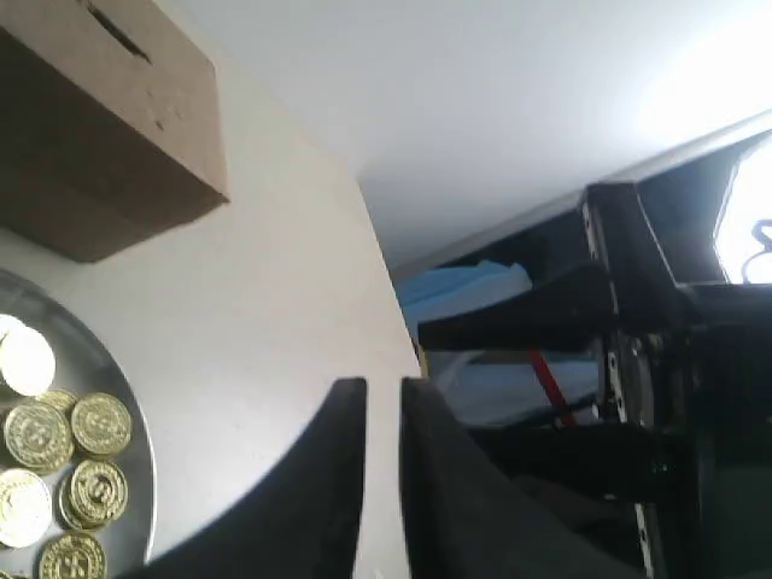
Q1. What gripper opening do I need for the gold coin at (100,416), in millimeters? Digits only.
A1. 33

Q2. How far is the gold coin at (100,416) to the silver plate at (87,368), in millimeters? Digits only.
A2. 28

